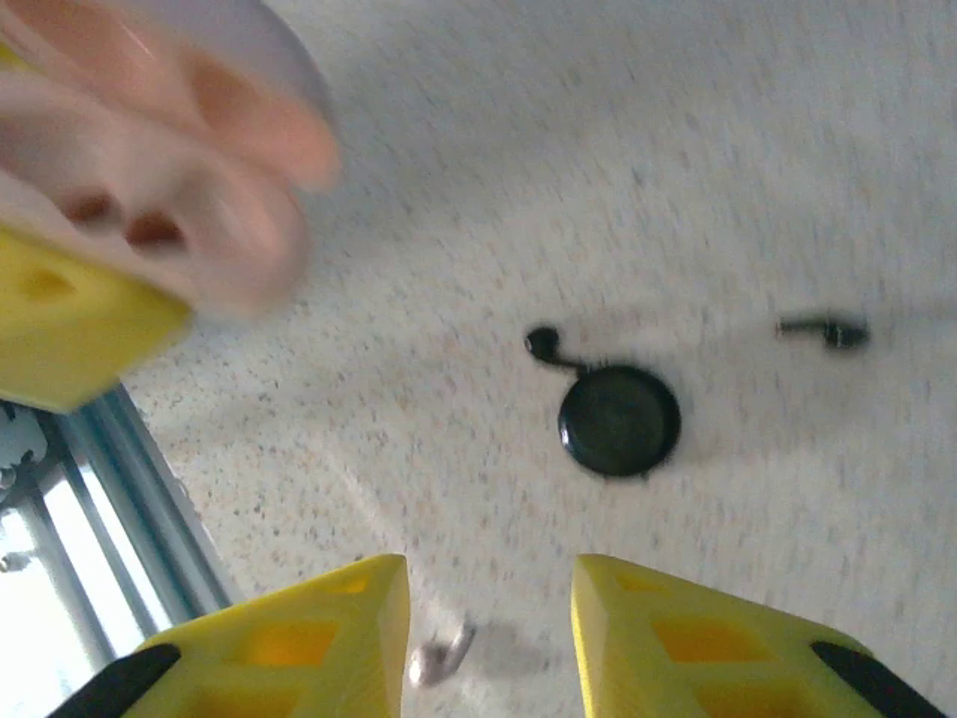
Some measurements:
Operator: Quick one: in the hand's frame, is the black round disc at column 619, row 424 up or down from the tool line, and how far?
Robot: 2.0 inches down
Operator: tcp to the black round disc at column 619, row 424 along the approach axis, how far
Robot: 5.2 inches
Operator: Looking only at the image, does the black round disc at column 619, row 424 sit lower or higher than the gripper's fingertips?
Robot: higher
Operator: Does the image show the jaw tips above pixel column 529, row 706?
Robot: yes
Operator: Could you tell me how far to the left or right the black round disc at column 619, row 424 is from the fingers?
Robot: 2.1 inches to the right
